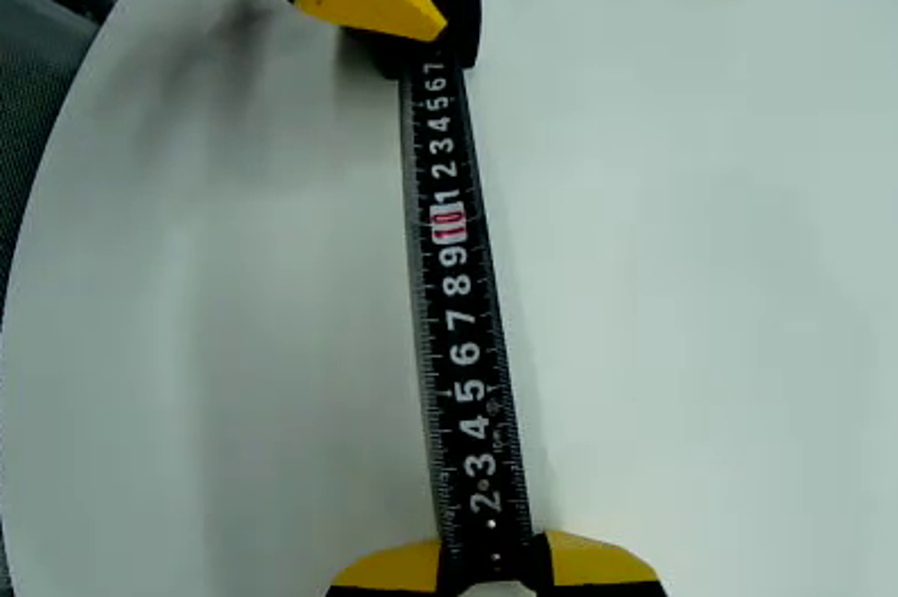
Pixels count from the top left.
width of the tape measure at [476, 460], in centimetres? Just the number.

2.3

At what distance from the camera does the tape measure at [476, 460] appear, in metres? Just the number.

0.115

